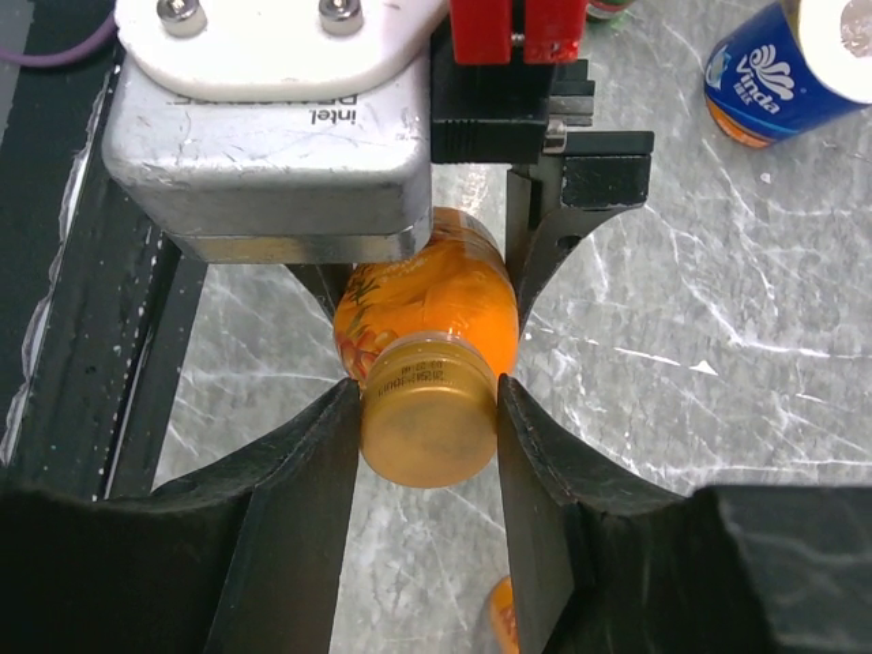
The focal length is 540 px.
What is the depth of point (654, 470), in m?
0.459
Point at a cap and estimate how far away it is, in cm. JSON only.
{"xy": [428, 429], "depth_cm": 10.3}
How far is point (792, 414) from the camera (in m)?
0.478
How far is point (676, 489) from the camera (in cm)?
46.3
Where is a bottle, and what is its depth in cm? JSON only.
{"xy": [425, 326], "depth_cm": 16.6}
